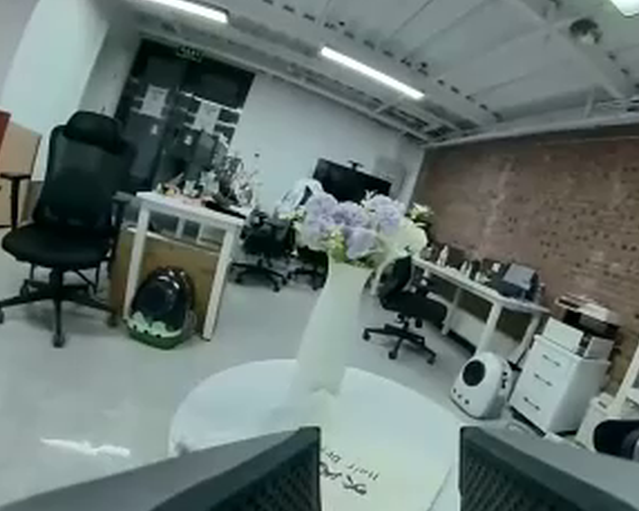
[request] Camera distance of the bag seen at (372, 489)?
[reply] around 0.34 m
[request] What distance separates the surface at (459, 251) from the bag seen at (372, 489)?
[reply] around 3.79 m
[request] Guess how far the surface at (459, 251) is from the lens.
[reply] around 3.77 m
[request] The surface at (588, 181) closer than 1 m to the lens?
[reply] no
[request] Estimate the distance from the camera to the surface at (117, 251).
[reply] around 1.90 m
